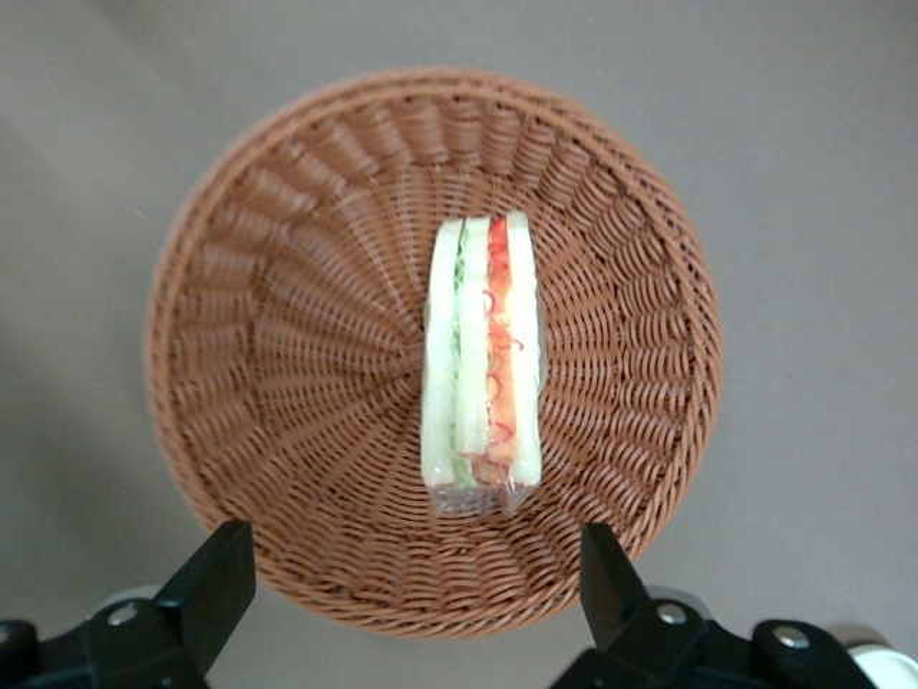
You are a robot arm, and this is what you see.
1. width of the basket at <287, 287> less than 15 cm? Yes or no?
no
2. To put the sandwich where the basket at <287, 287> is, should it go right or left in the photo?
left
